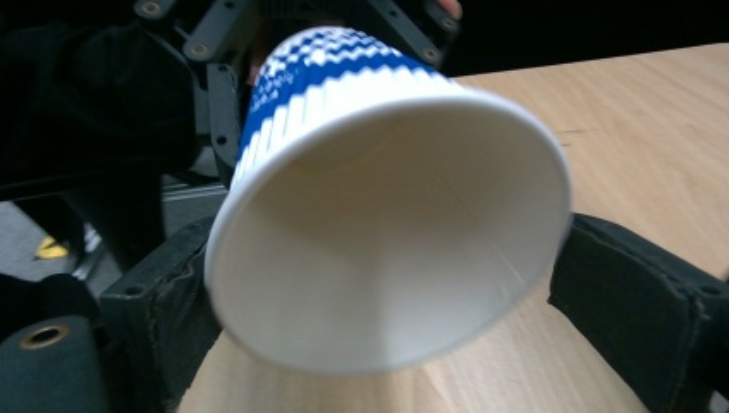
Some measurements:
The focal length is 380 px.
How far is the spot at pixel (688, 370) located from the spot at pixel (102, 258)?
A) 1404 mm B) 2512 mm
A

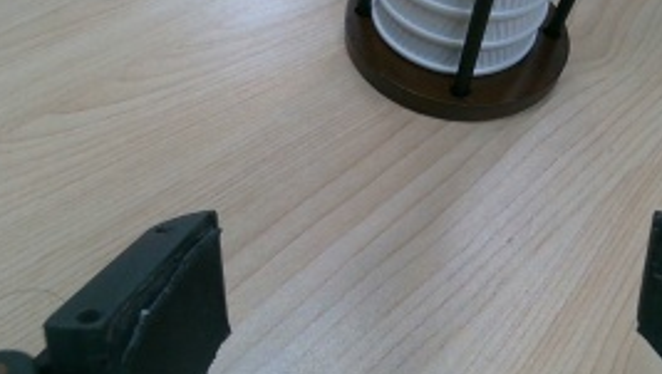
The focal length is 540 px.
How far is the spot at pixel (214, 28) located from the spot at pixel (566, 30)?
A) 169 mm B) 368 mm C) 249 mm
A

